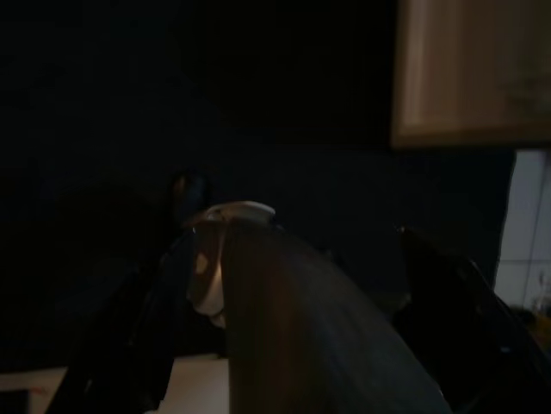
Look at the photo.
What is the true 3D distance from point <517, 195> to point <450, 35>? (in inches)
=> 25.4 inches
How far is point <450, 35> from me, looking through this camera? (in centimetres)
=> 47.4 centimetres
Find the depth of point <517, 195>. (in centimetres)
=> 93.3 centimetres
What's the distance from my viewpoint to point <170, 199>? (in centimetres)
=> 60.4 centimetres
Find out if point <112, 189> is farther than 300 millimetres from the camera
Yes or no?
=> Yes
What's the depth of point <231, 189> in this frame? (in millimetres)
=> 628 millimetres
